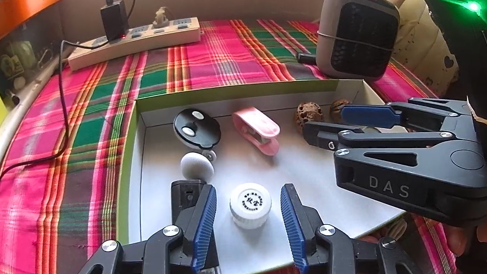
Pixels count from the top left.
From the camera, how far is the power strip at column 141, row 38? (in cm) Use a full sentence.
The power strip at column 141, row 38 sits 28.6 centimeters from the camera.
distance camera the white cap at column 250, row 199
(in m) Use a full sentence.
In this image, the depth of the white cap at column 250, row 199 is roughly 0.127 meters.
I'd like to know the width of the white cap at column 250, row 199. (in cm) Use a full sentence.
The white cap at column 250, row 199 is approximately 2.5 centimeters in width.
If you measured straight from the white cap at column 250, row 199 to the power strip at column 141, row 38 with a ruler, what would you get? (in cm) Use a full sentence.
Measured point to point, the white cap at column 250, row 199 and the power strip at column 141, row 38 are 30.8 centimeters apart.
